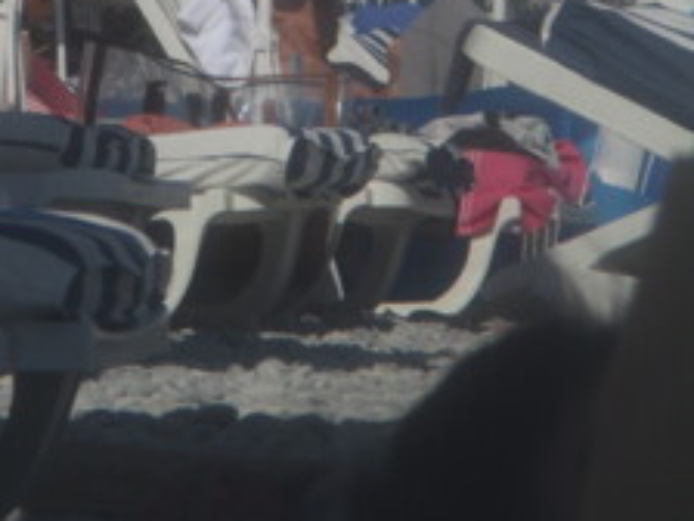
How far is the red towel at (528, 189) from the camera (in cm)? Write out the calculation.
Edge pixels: (461, 193), (583, 193)
Actual size ≈ 36.2 cm
Size in pixels = 583 - 461 = 122 px
Focal length ≈ 5050 px
Distance from the camera = focal length · actual size / size in pixels = 5050 · 36.2 / 122 = 1498.4 cm
